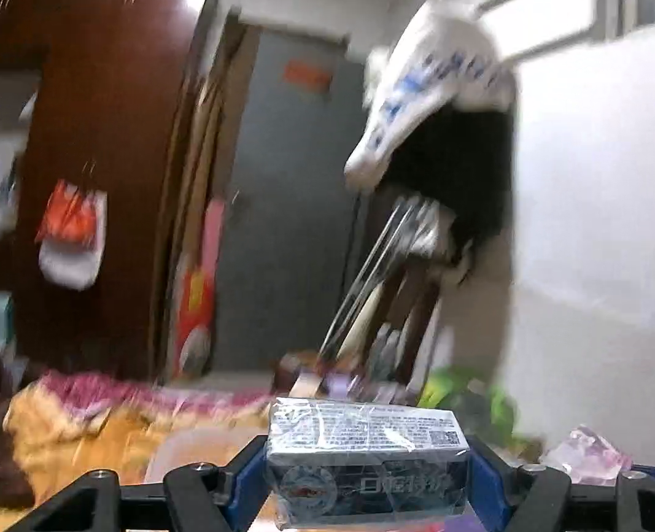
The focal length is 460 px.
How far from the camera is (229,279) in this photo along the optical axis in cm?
259.3

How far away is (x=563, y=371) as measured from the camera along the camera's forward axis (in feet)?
3.098

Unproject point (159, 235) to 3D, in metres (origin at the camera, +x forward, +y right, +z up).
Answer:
(2.220, -0.853, 0.173)

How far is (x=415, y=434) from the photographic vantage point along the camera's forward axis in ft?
0.420

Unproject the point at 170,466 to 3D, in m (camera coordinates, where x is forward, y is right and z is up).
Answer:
(0.271, -0.108, -0.129)

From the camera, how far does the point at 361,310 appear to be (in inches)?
73.01

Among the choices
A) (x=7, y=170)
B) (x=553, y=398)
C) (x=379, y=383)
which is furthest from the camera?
(x=7, y=170)

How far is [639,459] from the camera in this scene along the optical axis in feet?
2.197

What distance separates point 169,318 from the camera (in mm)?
2382

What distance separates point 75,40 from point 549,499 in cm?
257.5

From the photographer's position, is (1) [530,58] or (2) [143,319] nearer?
(1) [530,58]

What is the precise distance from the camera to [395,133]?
1082mm

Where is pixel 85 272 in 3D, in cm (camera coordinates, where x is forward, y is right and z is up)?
(202.2, -118.4, 0.8)

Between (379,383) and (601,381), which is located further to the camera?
(379,383)

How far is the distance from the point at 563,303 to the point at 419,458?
1.020 meters

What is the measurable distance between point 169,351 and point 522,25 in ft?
7.397

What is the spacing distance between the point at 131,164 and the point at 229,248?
76.4 cm

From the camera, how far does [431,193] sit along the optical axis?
1.202 m

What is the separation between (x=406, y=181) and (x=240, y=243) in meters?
1.567

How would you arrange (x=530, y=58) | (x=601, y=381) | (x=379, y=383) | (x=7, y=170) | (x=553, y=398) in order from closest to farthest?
(x=601, y=381) < (x=553, y=398) < (x=530, y=58) < (x=379, y=383) < (x=7, y=170)

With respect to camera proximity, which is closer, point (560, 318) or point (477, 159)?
point (560, 318)

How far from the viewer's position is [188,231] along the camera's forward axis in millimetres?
2490

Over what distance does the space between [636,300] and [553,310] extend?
0.861 ft
